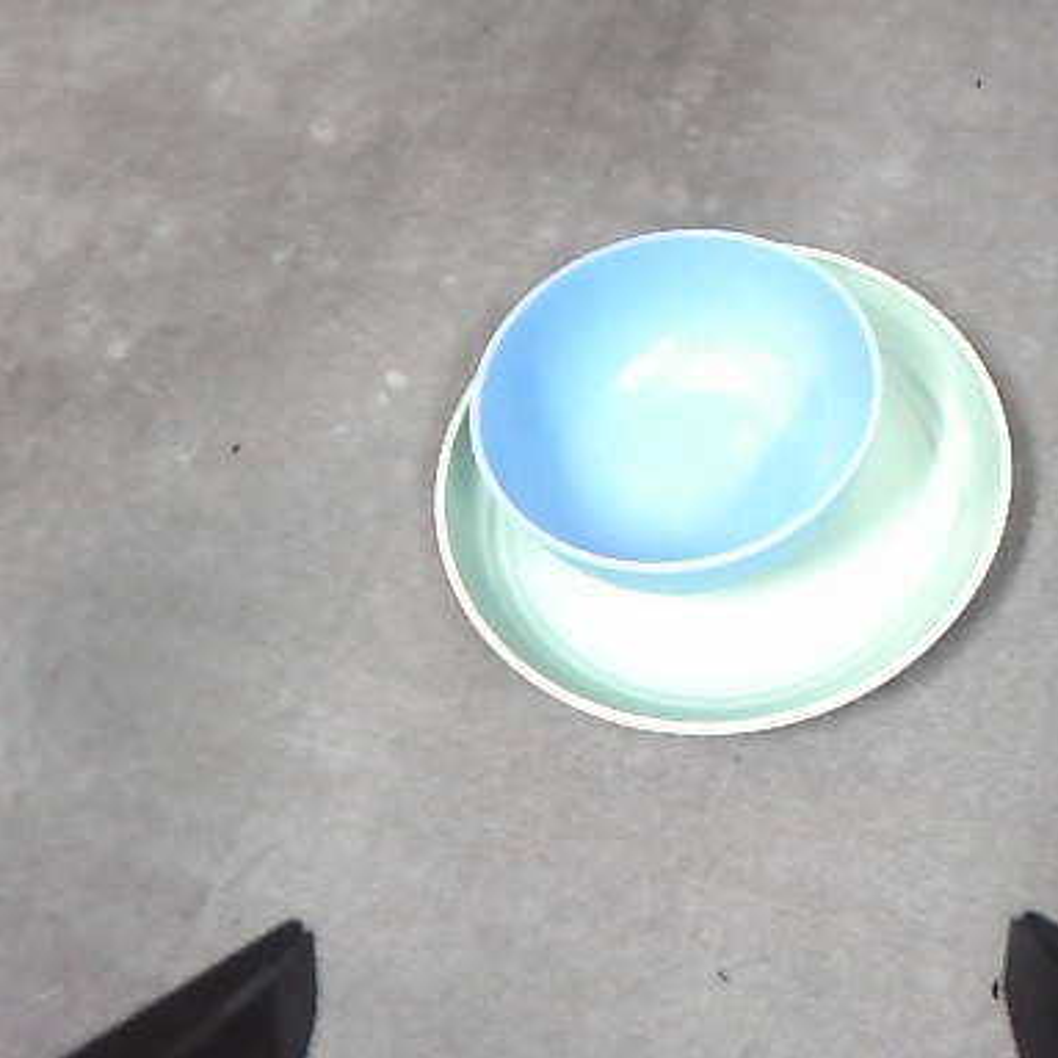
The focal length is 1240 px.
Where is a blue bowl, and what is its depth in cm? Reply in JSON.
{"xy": [678, 393], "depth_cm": 47.7}
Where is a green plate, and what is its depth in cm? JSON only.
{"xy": [777, 647], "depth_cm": 42.3}
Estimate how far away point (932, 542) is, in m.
0.430
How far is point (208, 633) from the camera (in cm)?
46.0
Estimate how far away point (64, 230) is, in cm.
55.9
